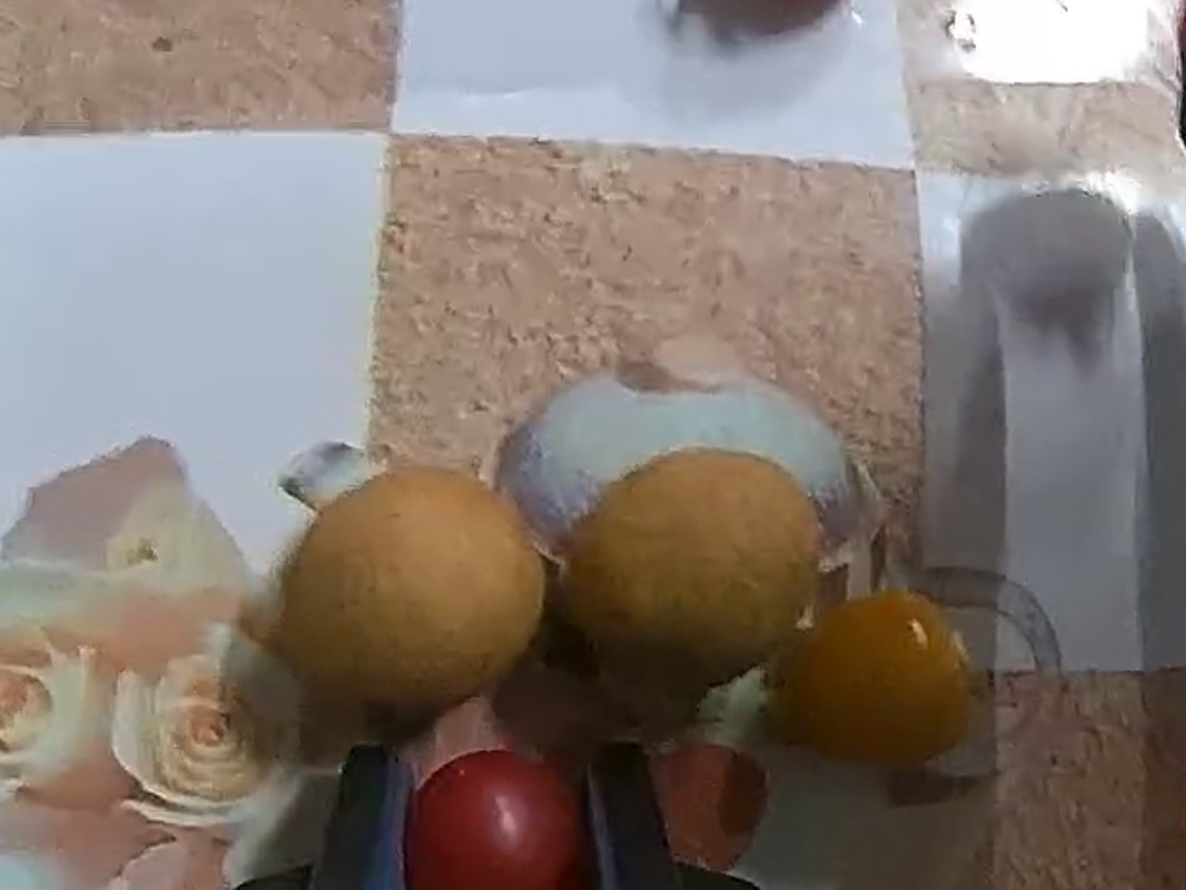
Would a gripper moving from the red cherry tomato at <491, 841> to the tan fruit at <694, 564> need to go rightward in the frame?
Yes
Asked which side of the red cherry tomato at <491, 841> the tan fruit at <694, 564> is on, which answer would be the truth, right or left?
Right
